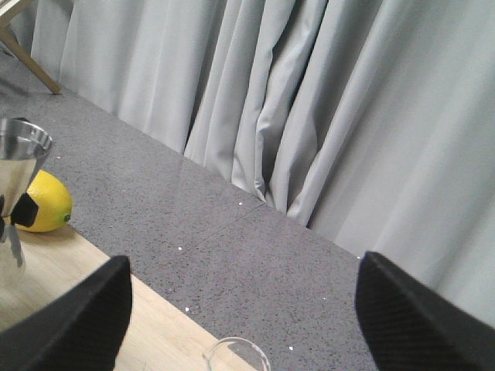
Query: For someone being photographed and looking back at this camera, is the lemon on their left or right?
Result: right
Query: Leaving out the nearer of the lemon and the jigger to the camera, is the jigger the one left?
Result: no
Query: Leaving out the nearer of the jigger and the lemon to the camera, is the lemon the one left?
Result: yes
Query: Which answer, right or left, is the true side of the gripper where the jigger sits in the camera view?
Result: left
